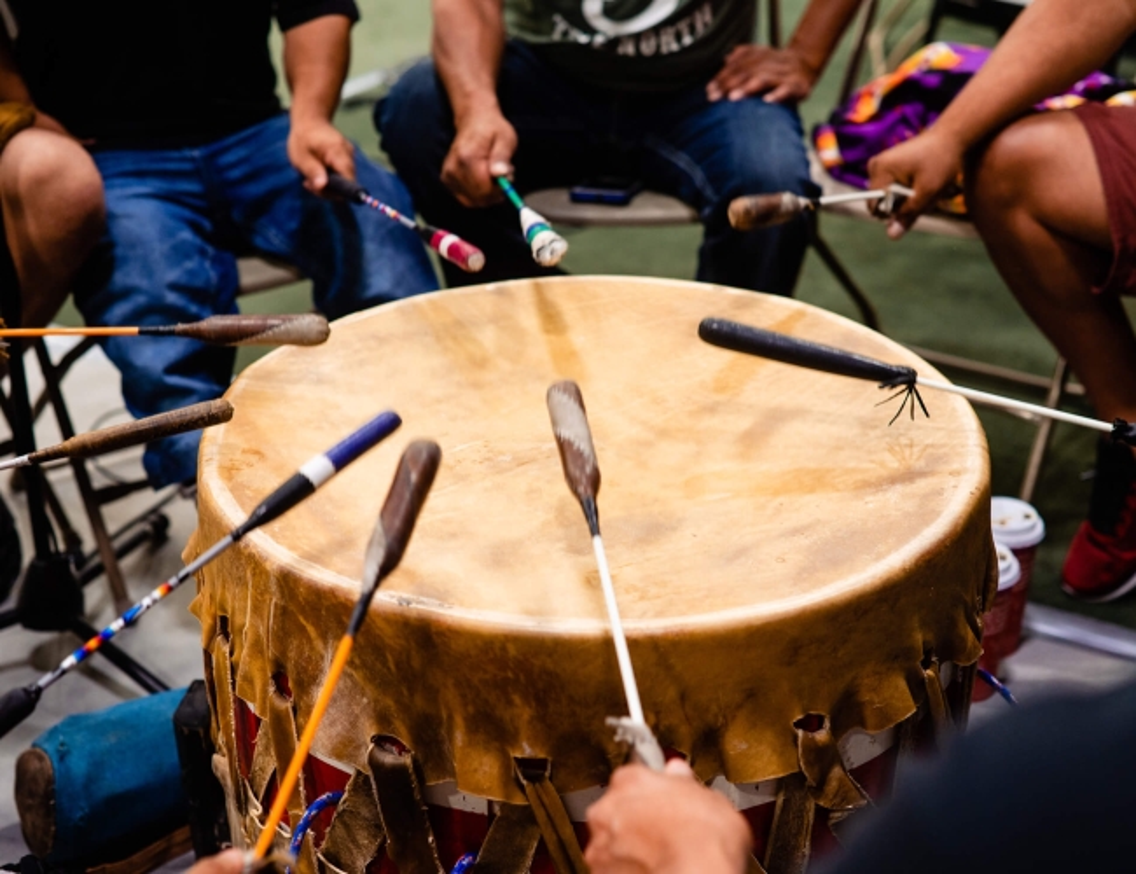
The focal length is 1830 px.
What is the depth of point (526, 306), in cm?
170.5
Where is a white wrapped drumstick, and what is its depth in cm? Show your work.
Location: (586, 493)
Opposite edges: (561, 385), (652, 769)
Size in the image = √((652 - 561)² + (769 - 385)²) = 395 px
Physical size ≈ 28.7 cm
Depth = focal length · physical size / size in the image = 1830 · 28.7 / 395 = 133.0 cm
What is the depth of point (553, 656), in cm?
125.7
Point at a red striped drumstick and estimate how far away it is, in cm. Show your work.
Location: (423, 231)
Opposite edges: (327, 177), (484, 264)
Size in the image = √((484 - 327)² + (264 - 177)²) = 179 px
Physical size ≈ 17.8 cm
Depth = focal length · physical size / size in the image = 1830 · 17.8 / 179 = 182.0 cm
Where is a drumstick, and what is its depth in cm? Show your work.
Location: (374, 574)
Opposite edges: (252, 867), (430, 441)
Size in the image = √((430 - 252)² + (867 - 441)²) = 462 px
Physical size ≈ 31.5 cm
Depth = focal length · physical size / size in the image = 1830 · 31.5 / 462 = 124.8 cm
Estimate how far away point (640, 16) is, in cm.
234.4
